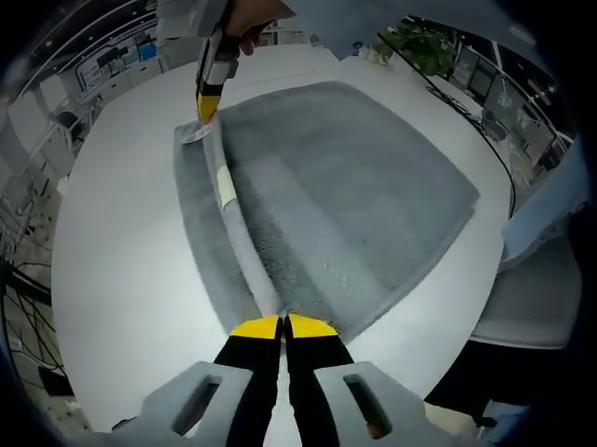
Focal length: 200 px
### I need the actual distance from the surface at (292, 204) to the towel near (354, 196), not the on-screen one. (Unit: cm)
around 6.5 centimeters

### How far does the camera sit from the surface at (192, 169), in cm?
around 20.5 centimeters

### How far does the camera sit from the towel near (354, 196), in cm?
around 19.2 centimeters

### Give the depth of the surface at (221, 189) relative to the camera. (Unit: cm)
around 16.9 centimeters

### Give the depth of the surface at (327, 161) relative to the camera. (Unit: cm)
around 21.6 centimeters

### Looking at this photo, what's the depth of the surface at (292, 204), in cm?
around 18.4 centimeters

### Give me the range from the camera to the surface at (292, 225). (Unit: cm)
around 17.3 centimeters

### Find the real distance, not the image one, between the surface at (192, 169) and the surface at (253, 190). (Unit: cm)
around 8.7 centimeters

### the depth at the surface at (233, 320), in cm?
around 13.1 centimeters

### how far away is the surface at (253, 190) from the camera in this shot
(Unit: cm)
around 19.0 centimeters

